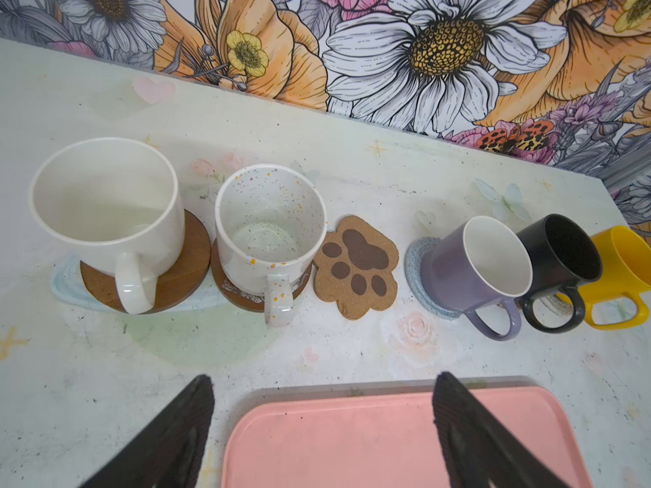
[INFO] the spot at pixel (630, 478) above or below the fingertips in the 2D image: below
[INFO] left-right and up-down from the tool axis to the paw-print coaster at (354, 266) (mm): right by 39 and down by 95
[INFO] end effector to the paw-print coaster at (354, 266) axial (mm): 223
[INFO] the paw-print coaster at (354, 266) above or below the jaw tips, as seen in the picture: above
